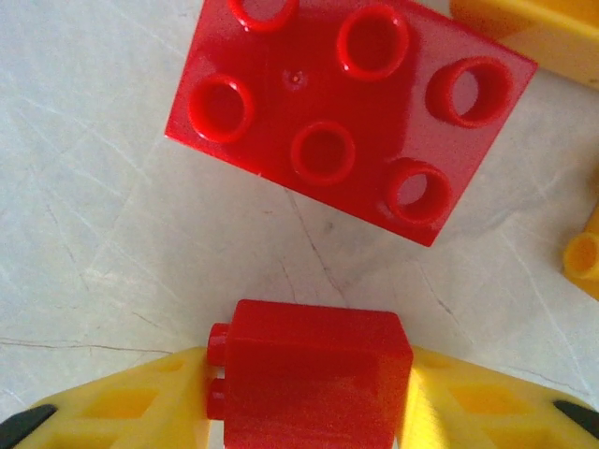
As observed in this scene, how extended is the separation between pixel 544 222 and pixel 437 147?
43mm

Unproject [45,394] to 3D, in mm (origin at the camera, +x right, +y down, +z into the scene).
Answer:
(-68, 46, 99)

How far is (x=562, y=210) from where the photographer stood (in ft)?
0.257

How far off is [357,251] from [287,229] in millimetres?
16

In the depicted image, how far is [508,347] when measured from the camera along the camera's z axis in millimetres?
90

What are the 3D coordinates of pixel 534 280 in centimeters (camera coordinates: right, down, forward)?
(5.5, 1.3, 8.4)

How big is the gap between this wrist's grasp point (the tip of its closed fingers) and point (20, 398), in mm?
78

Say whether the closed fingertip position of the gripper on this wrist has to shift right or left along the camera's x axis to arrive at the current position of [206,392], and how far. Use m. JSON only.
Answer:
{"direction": "left", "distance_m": 0.022}

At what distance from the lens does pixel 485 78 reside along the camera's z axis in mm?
51

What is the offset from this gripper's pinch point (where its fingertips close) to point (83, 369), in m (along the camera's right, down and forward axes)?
(-0.057, 0.003, 0.003)

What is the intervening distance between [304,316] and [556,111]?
66mm

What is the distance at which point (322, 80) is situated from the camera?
52mm

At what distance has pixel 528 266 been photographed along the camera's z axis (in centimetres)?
8.3

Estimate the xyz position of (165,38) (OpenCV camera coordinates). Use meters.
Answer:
(-0.025, -0.036, 0.070)

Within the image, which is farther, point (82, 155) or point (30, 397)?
point (30, 397)

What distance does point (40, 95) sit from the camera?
0.074 metres

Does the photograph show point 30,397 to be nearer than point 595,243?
No

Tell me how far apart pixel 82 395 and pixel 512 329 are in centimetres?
9.4

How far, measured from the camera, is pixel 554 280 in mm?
84

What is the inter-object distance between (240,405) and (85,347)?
0.046 meters

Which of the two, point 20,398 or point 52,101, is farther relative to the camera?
point 20,398

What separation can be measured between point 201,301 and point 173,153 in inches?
1.39

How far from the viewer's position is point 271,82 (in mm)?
52

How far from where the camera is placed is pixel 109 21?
2.71 inches
